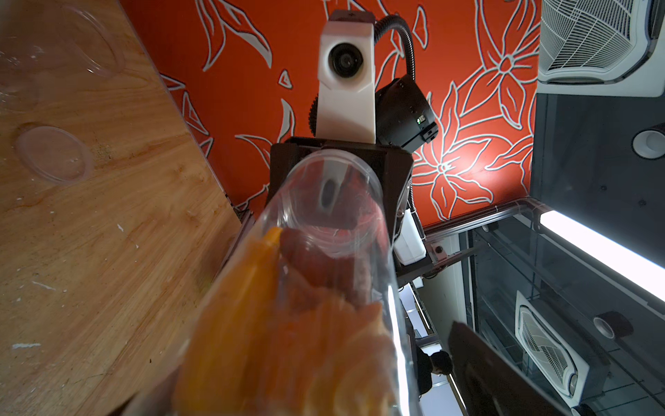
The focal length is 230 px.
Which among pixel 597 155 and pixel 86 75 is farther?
pixel 597 155

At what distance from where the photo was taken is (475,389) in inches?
3.12

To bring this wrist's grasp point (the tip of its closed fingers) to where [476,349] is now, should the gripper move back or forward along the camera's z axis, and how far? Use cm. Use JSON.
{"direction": "back", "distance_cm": 1.9}

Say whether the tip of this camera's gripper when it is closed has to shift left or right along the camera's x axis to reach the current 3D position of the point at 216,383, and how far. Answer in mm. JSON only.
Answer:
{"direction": "left", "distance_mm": 29}

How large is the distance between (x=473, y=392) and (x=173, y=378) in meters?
0.095

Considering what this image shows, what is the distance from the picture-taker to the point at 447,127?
695mm

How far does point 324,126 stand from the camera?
0.188 metres

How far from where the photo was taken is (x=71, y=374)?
23.8cm

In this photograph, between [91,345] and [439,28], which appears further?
[439,28]

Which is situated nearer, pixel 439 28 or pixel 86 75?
pixel 86 75

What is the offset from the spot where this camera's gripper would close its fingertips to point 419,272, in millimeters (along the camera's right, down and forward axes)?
(171, 87, 384)

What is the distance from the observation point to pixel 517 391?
61 mm

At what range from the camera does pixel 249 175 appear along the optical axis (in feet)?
2.355

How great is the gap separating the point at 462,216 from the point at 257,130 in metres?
0.737

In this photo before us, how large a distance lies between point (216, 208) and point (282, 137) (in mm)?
256

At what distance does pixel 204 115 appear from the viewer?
25.11 inches

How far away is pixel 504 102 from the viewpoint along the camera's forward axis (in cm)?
67.5

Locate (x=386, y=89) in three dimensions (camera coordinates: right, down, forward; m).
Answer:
(0.052, -0.108, 0.241)

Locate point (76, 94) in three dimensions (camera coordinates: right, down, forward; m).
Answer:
(-0.368, -0.141, 0.327)

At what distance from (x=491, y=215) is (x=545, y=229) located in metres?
0.146

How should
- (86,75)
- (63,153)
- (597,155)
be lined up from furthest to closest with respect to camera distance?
1. (597,155)
2. (86,75)
3. (63,153)

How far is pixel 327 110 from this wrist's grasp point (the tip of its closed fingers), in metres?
0.143

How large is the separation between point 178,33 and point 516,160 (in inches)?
40.17

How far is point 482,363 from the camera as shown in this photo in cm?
7.2

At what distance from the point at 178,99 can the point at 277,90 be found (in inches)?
10.32

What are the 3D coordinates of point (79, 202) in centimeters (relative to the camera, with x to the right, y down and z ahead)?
(-32.3, 0.1, 29.1)

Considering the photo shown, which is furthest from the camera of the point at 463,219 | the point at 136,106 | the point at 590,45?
the point at 590,45
